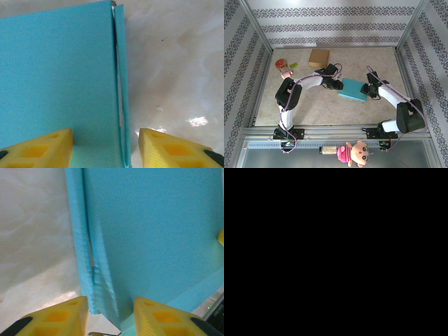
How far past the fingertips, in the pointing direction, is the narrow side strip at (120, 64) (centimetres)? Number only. 1.4
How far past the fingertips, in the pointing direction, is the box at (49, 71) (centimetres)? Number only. 1.9
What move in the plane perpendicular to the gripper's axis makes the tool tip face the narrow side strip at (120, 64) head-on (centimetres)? 0.9 to the right / 4.3 up
